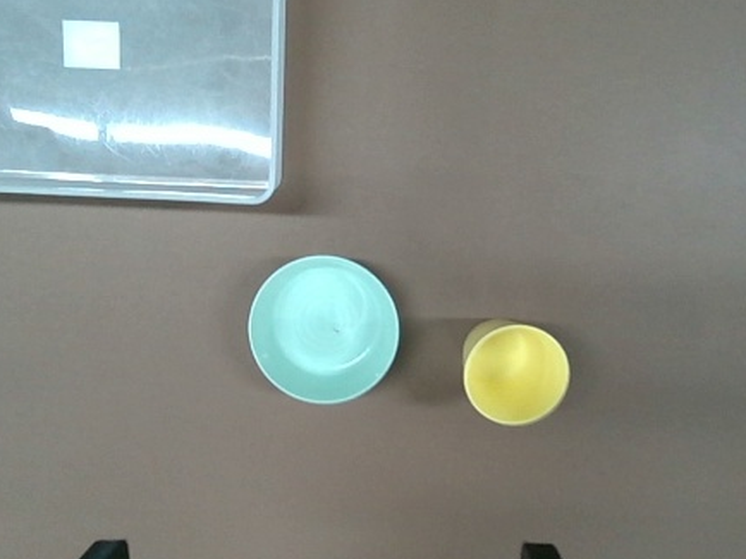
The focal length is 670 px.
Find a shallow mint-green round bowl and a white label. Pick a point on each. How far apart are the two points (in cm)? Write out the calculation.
Shallow mint-green round bowl: at (324, 319), depth ≈ 56.9 cm
White label: at (91, 43), depth ≈ 52.9 cm
Offset in the image plane ≈ 28.6 cm
Depth offset = 56.9 - 52.9 = 4.0 cm
Distance = √(offset in the image plane² + depth offset²) = √(28.6² + 4.0²) = 28.9 cm
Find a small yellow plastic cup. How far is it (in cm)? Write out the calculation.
Location: (516, 365)
Edge pixels: (464, 373), (569, 373)
Span in pixels = 569 - 464 = 105 px
Real span ≈ 8.6 cm
Depth = focal length · real span / span in pixels = 670 · 8.6 / 105 = 54.9 cm
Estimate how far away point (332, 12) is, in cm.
52.4
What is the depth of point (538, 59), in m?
0.528
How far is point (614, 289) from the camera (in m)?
0.562
